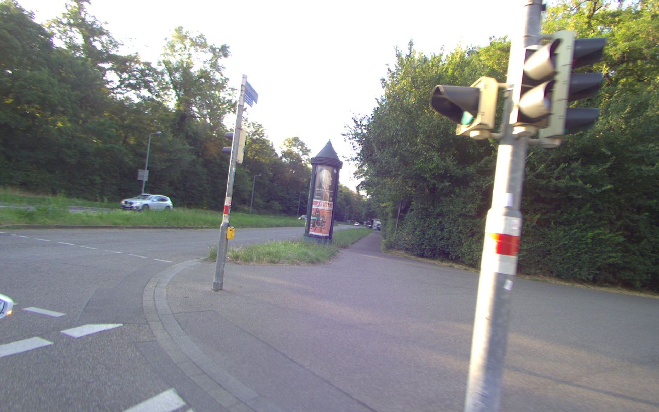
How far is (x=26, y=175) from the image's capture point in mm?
25853

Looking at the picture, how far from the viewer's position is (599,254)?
1299cm

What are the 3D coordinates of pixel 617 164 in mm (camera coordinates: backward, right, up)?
(-12325, 10431, 1767)

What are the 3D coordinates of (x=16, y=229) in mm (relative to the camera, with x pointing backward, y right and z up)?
(-10180, -9457, -416)

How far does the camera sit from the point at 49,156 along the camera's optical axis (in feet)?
87.6

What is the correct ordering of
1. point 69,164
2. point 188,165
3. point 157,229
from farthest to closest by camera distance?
1. point 188,165
2. point 69,164
3. point 157,229

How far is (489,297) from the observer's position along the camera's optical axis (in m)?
8.52

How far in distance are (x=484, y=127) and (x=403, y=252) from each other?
51.9ft

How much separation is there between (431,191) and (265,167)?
60.4 m

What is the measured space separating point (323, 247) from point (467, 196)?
20.8 feet

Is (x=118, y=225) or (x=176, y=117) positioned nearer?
(x=118, y=225)

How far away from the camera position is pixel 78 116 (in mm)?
28050

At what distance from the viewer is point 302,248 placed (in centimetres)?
1357

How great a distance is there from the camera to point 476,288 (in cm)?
975

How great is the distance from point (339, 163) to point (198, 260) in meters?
9.83

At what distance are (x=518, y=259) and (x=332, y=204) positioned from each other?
14.7 m

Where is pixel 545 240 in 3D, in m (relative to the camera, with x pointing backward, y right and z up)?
(-13.28, 8.43, -0.94)

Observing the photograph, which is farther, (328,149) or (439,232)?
(328,149)

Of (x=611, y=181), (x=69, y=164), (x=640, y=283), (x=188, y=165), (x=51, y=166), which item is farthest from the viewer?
(x=188, y=165)

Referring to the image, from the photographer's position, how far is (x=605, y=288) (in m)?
13.3

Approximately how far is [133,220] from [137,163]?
74.3ft

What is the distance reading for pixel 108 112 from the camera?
33457 millimetres

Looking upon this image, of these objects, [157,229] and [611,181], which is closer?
[611,181]
